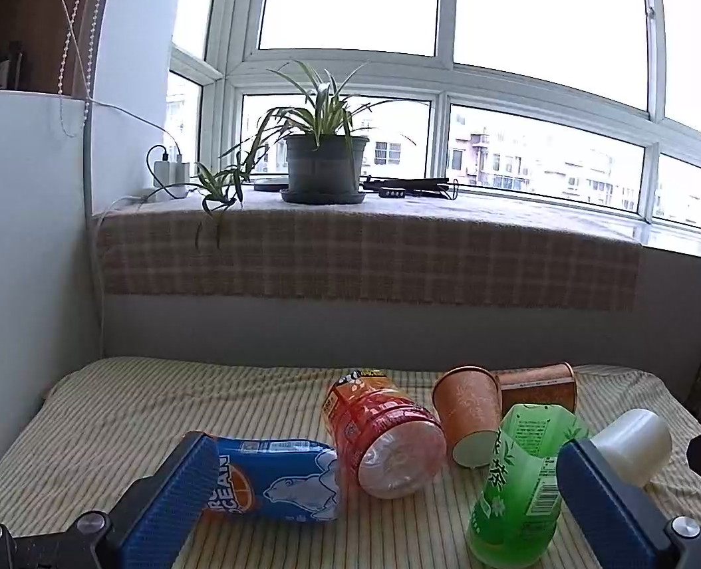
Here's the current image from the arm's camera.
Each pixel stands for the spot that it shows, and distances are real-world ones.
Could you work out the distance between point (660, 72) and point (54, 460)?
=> approximately 205.1 cm
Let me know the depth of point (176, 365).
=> approximately 51.9 cm
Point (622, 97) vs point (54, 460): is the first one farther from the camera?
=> yep
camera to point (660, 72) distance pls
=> approximately 114.8 cm
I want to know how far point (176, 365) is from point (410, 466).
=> approximately 36.2 cm
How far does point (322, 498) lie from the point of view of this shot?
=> approximately 25.9 cm
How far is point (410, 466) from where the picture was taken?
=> approximately 30.1 cm
